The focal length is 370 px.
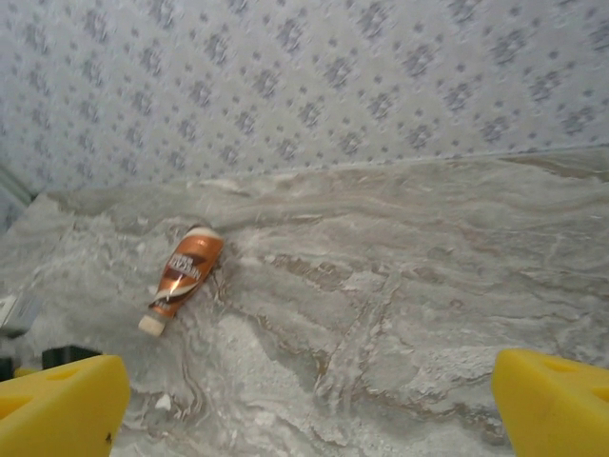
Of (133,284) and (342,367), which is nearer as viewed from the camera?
(342,367)

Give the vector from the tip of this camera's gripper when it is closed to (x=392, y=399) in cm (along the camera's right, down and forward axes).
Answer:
(9.1, 14.6, 30.1)

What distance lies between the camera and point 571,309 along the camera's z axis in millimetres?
412

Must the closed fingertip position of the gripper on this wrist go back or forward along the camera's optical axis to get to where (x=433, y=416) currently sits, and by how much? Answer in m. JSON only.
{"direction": "forward", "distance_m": 0.282}

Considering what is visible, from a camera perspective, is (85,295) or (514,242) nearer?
(514,242)

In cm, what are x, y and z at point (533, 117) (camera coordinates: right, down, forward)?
(34.7, -17.0, 56.2)

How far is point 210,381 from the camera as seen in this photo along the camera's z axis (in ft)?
1.494

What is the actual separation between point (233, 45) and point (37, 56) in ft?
1.121

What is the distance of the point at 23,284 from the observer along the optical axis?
2.151 feet

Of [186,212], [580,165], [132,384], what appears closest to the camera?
[132,384]

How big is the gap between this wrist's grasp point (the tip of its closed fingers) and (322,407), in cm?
35.1

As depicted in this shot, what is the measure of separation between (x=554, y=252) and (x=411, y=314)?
19.8 centimetres

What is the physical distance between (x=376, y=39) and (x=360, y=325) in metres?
0.386

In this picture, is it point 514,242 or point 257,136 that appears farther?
point 257,136

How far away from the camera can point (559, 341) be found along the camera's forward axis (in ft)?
1.292

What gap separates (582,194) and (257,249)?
1.547 ft

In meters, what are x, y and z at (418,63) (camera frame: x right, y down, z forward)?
(0.160, -0.236, 0.527)

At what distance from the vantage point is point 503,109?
22.07 inches

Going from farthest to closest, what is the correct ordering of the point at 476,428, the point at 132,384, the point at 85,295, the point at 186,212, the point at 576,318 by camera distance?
the point at 186,212 → the point at 85,295 → the point at 132,384 → the point at 576,318 → the point at 476,428

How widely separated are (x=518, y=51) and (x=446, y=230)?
0.847 feet

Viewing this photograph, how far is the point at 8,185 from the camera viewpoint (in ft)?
2.745

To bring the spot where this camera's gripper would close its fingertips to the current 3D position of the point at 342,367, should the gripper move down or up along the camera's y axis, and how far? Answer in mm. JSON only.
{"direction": "down", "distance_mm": 126}

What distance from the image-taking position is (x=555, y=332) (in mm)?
400

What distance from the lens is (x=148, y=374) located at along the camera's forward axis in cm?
48.0

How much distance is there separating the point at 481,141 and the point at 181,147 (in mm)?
538

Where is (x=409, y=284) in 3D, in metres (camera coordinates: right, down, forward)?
(0.134, 0.071, 0.480)

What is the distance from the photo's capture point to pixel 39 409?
66 millimetres
